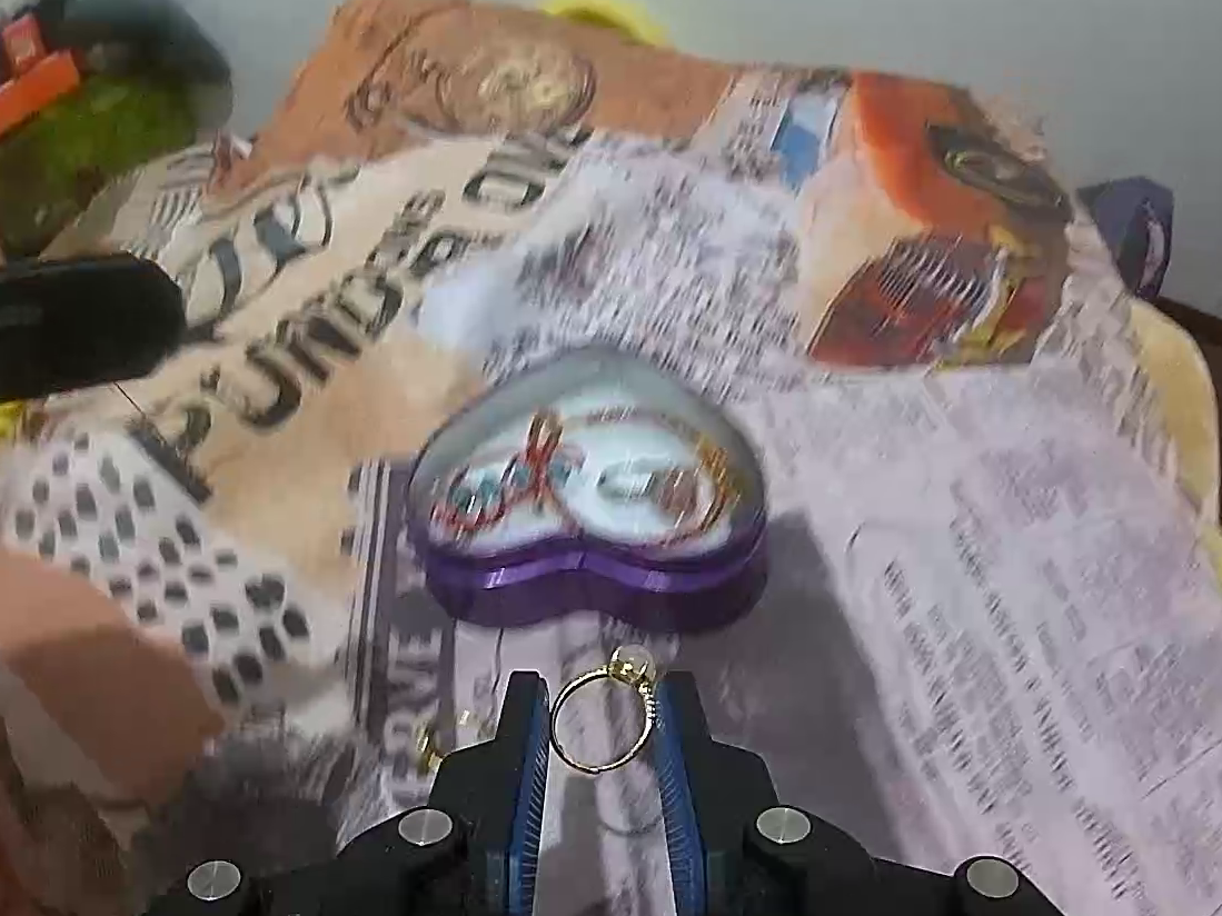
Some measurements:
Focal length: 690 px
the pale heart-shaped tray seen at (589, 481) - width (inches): 4
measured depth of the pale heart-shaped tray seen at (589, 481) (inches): 8
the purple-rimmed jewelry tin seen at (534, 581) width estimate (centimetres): 10
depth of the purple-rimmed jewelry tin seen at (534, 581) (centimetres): 18
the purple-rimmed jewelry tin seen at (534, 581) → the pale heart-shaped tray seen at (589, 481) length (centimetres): 4
